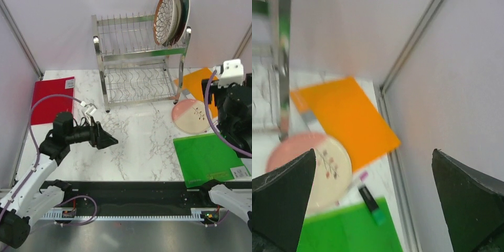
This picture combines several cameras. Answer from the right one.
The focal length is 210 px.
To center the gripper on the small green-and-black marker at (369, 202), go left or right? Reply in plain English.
Hmm, left.
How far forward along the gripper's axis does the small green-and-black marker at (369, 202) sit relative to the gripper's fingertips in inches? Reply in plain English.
About 4.5 in along the axis.
